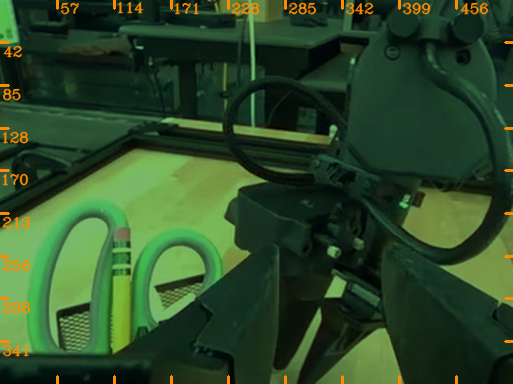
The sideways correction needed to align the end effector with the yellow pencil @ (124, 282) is 7.5 cm left.
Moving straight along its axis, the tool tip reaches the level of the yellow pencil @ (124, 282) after 6.3 cm.
